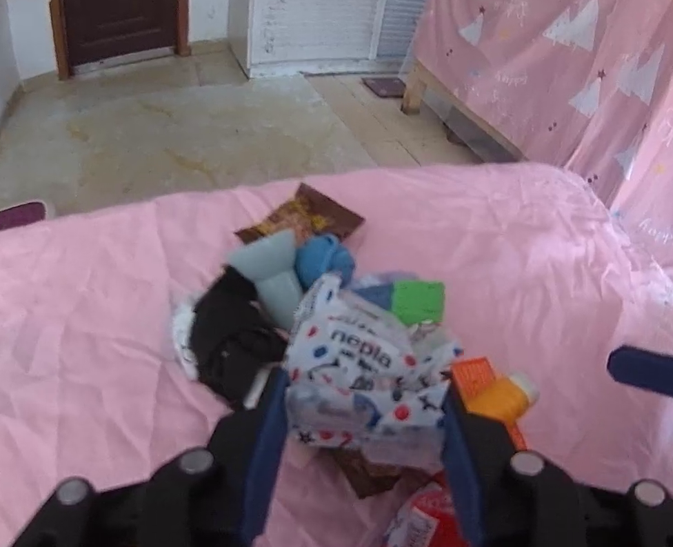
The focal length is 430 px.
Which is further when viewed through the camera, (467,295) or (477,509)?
(467,295)

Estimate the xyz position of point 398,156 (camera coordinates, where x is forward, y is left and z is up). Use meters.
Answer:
(1.774, -0.265, 0.507)

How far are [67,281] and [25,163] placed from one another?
1.91 m

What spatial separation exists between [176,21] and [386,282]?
2.83 m

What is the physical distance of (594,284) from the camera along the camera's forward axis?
0.807 ft

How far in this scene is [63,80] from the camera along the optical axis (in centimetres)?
210.6

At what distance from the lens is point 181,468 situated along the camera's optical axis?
0.245ft

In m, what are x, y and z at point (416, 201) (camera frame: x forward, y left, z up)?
(0.287, -0.055, 0.050)

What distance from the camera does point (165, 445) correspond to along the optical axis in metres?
0.16

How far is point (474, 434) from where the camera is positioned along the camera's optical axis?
0.09 meters

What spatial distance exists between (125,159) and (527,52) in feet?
5.39

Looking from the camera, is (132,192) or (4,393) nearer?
(4,393)

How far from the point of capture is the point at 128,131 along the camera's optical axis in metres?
1.73

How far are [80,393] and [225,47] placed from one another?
9.472 ft

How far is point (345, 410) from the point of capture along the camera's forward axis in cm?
10.7

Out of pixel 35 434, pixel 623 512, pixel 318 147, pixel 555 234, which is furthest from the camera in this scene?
pixel 318 147

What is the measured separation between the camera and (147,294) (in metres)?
0.21

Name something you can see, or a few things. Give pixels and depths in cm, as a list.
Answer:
- pink cloth (9, 330): 17.7 cm
- pink curtain (665, 54): 86.6 cm
- brown wrapper (313, 213): 24.6 cm
- red wrapper (423, 537): 10.0 cm
